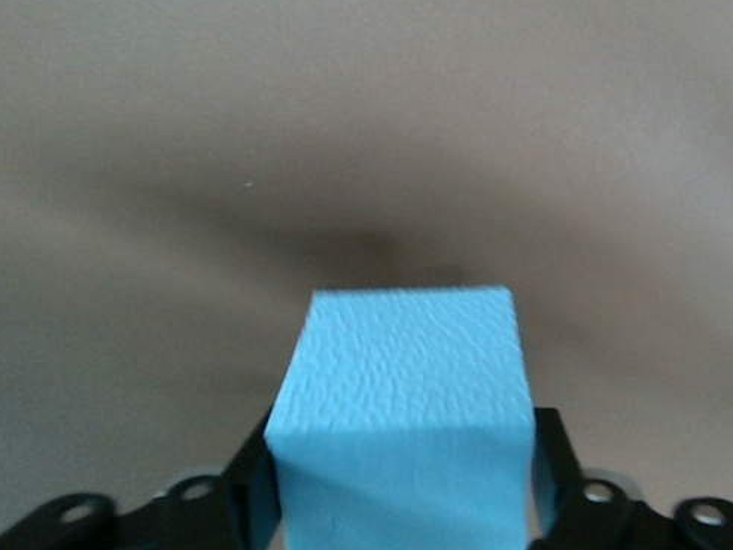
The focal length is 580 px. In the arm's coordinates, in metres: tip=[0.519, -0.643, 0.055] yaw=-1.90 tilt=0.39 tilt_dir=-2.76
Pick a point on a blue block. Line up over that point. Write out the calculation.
Blue block: pixel (398, 425)
Where the gripper would land: (415, 432)
Offset right in the image ≈ -0.008 m
Offset up in the image ≈ 0.028 m
Image right, in the arm's axes = (cos(yaw), sin(yaw)) = (cos(-1.90), sin(-1.90)) = (-0.323, -0.946)
Image up, in the arm's axes = (-sin(yaw), cos(yaw)) = (0.946, -0.323)
Move = offset right × image right + offset up × image up = -0.008 × (-0.323, -0.946) + 0.028 × (0.946, -0.323) = (0.029, -0.001) m
New position = tip + move = (0.519, -0.643) + (0.029, -0.001) = (0.548, -0.644) m
Length of the move = √(0.029² + (-0.001)²) = 0.029 m
Lined up before moving (within 0.02 m)? 0.029 ≥ 0.02, so no
